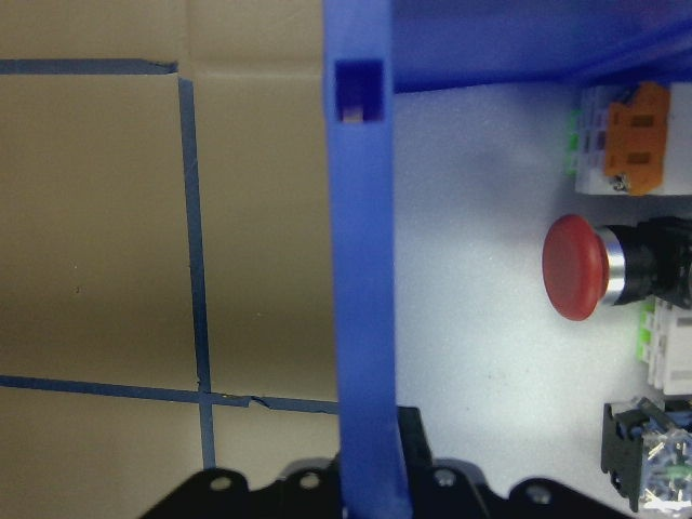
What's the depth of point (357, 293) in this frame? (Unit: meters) 0.101 meters
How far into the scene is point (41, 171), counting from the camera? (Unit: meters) 0.360 meters
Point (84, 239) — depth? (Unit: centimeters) 36.8 centimeters
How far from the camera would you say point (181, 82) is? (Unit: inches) 13.2 inches
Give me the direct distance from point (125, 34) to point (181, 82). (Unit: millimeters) 48 millimeters
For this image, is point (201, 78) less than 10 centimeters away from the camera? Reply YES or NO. NO
